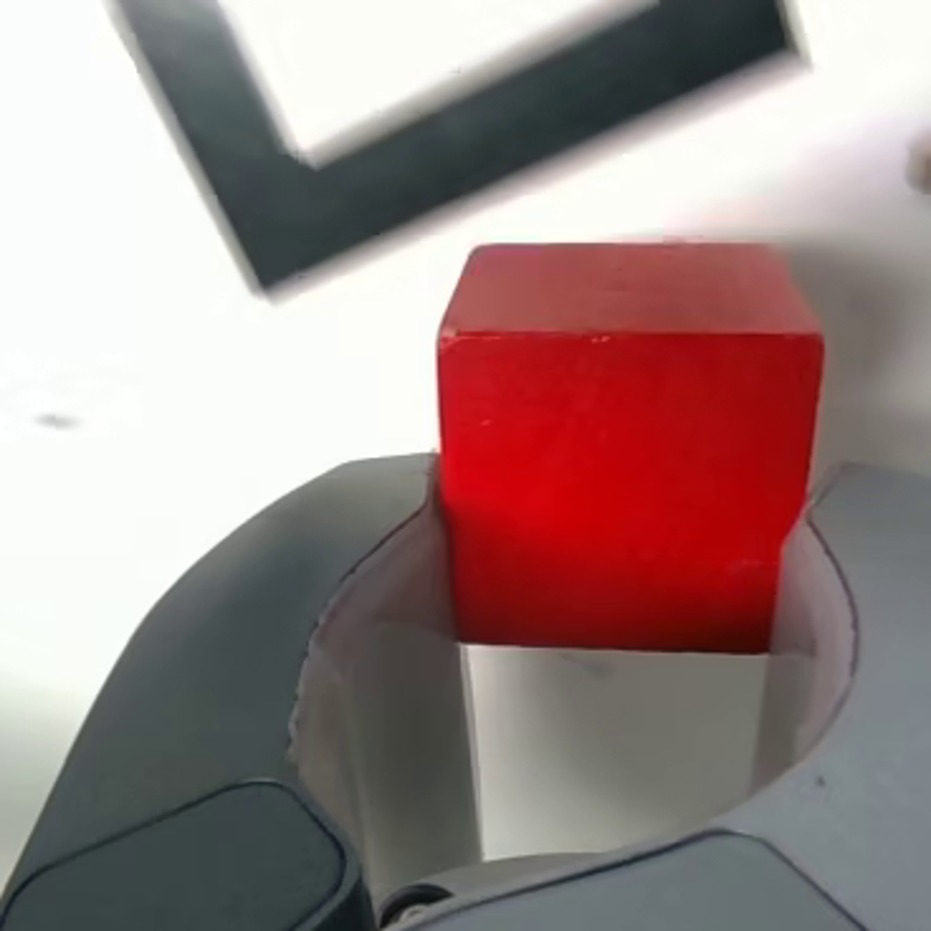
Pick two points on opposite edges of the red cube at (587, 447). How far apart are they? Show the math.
True size ≈ 3.8 cm
Edges: (441, 447), (810, 447)
Size in pixels = 810 - 441 = 369 px
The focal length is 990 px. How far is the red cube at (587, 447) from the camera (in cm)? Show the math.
Distance from the camera = focal length · true size / size in pixels = 990 · 3.8 / 369 = 10.2 cm
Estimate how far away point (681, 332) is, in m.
0.10
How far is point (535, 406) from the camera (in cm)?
10.2
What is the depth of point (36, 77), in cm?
16.9
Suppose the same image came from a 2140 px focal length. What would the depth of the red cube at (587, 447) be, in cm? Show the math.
Distance from the camera = focal length · true size / size in pixels = 2140 · 3.8 / 369 = 22.0 cm
